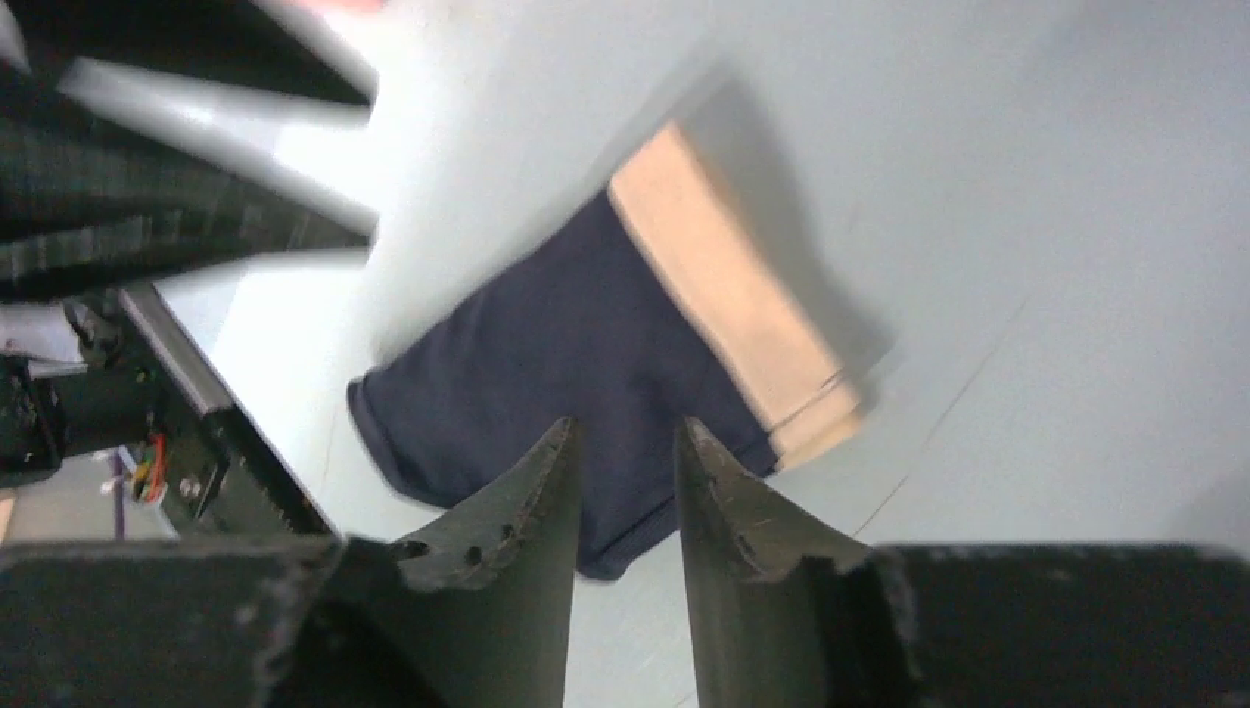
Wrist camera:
Relative to the beige waistband near (683, 224), how far left/right, up/down and forward/back is the navy cloth near (571, 339), using the camera's directions?
a) 0.048 m right, 0.044 m up, 0.044 m forward
b) 0.048 m right, 0.044 m down, 0.044 m forward
c) 0.048 m left, 0.044 m up, 0.044 m forward
d) 0.048 m left, 0.044 m down, 0.044 m forward
d)
Is the width of the beige waistband near (683, 224) over 0.062 m?
a) Yes
b) No
b)
